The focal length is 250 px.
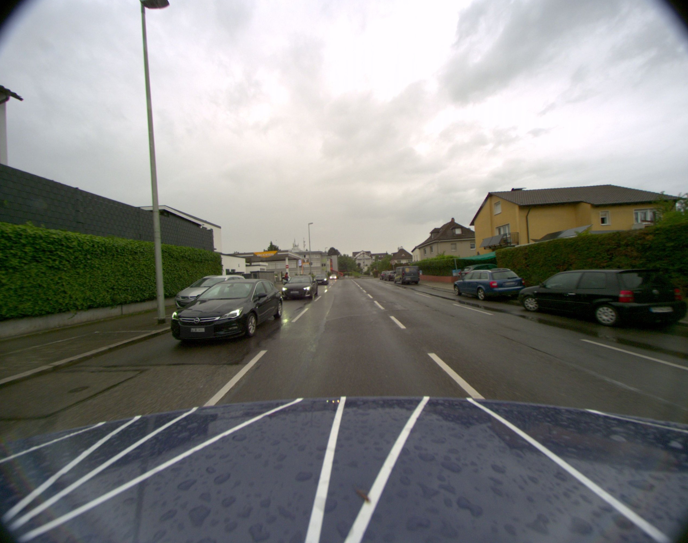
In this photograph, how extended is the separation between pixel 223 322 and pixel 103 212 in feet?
28.1

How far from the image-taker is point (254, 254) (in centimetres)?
3896

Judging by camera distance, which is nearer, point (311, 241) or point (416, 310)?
point (416, 310)

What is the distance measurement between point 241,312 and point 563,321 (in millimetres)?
9075

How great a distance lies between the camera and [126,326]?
26.7 feet

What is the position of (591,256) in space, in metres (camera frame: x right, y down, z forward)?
(9.90, -0.57, 9.83)

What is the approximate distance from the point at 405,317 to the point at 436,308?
2386 millimetres

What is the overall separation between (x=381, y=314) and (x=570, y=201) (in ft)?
80.4

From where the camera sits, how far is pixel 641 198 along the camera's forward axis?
21955 mm

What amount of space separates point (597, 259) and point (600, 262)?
21cm

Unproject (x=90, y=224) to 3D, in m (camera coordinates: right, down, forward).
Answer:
(-9.41, -1.75, 9.15)

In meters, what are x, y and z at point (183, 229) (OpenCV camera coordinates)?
(-9.31, -2.40, 14.23)

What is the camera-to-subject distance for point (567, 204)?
23194mm

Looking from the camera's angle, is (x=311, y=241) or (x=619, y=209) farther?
(x=311, y=241)

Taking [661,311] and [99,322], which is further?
[99,322]

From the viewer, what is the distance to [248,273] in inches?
1209

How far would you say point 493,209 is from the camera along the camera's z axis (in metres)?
27.6

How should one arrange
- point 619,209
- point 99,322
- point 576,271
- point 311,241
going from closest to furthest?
point 99,322
point 576,271
point 619,209
point 311,241

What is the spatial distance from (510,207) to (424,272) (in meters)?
11.5

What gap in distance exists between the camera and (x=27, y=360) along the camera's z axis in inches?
196

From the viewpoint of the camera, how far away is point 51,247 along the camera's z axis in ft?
23.6

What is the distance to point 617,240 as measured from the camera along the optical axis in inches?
349

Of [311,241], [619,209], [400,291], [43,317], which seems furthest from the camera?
[311,241]
